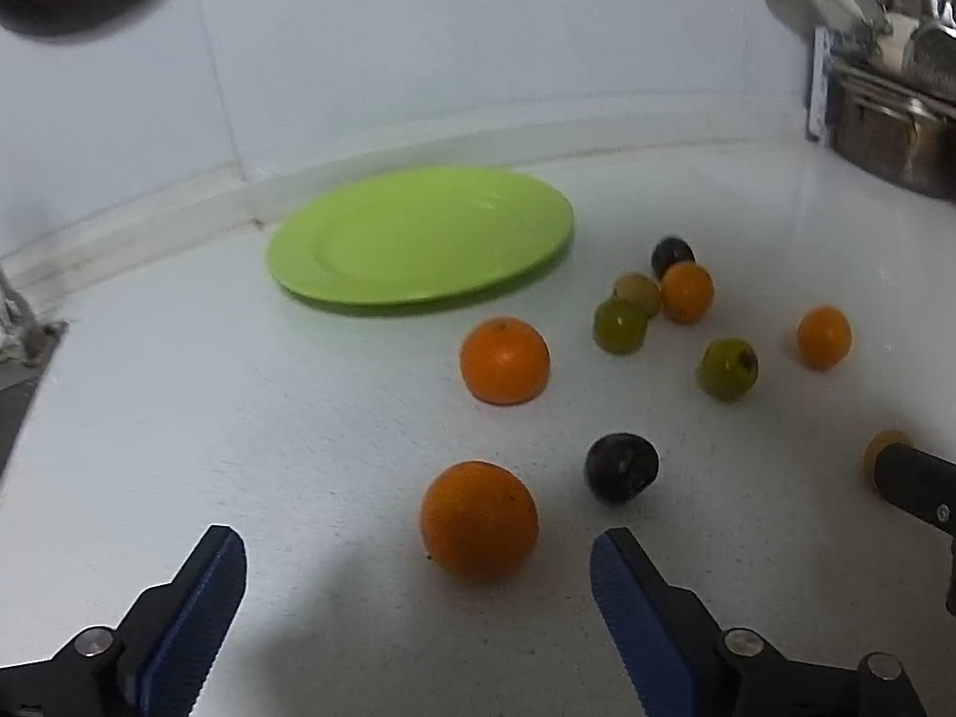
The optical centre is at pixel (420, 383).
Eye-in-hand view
Estimate the camera-relative 3D coordinates of the tap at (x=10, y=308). Units: millimeters. Axes: x right, y down, z forward.
-340, -69, 355
